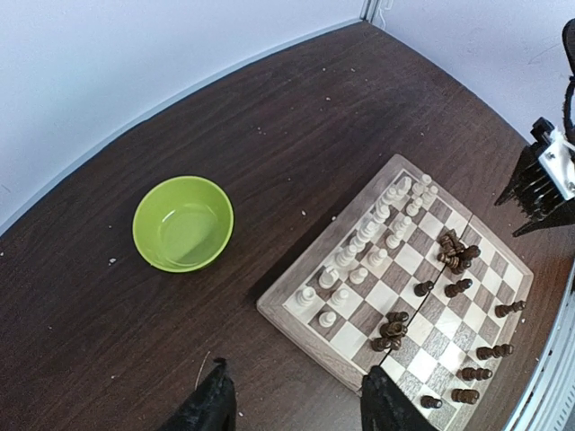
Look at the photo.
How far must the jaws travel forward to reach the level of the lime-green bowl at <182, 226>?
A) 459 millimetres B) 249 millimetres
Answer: B
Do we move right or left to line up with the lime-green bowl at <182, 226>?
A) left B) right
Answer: A
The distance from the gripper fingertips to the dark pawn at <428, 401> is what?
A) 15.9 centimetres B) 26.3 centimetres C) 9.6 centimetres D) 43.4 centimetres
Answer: B
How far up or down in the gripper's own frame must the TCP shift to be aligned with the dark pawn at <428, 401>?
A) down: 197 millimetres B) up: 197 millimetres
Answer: A
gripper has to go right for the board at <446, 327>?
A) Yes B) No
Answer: A
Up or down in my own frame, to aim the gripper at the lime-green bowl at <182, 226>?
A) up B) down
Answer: B
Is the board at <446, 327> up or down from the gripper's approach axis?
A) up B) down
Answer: B
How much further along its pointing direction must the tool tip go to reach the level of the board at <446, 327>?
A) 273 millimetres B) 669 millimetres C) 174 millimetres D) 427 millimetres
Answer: C
